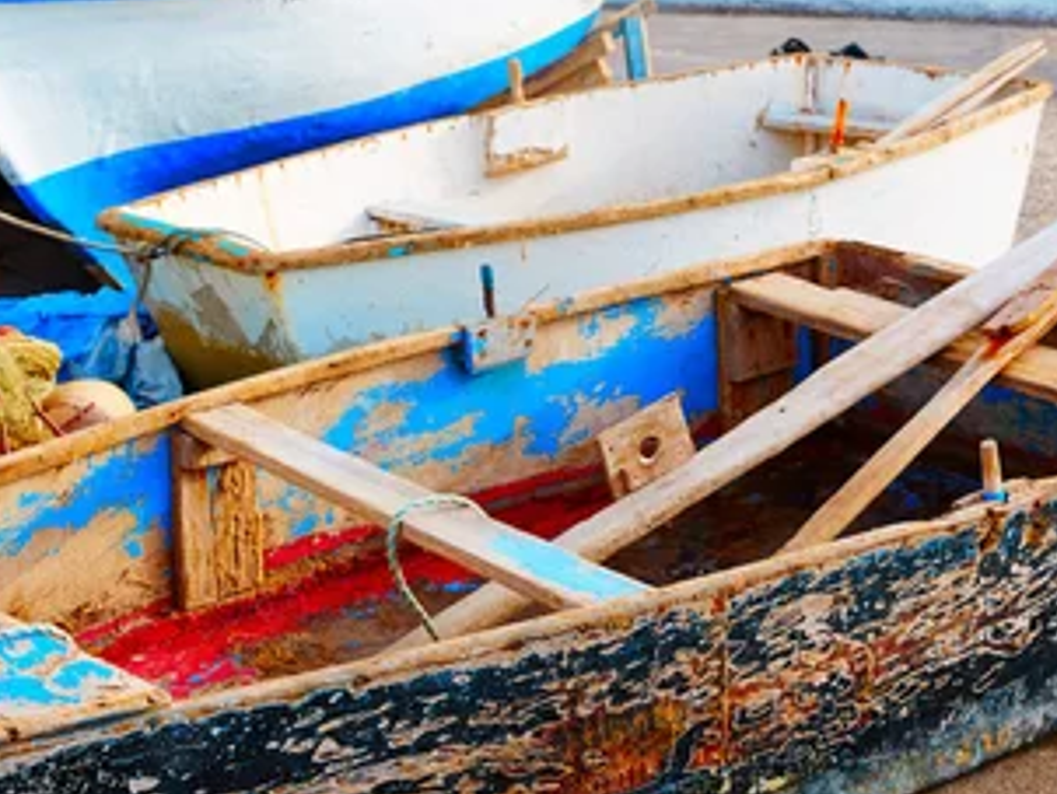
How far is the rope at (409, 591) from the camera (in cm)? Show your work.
Edges: (467, 497), (418, 633)
Real size ~ 28.7 cm
Apparent size = sqrt((467 - 418)**2 + (633 - 497)**2) = 145 px
Focal length ~ 2340 px
Distance = focal length * real size / apparent size = 2340 * 28.7 / 145 = 463.2 cm
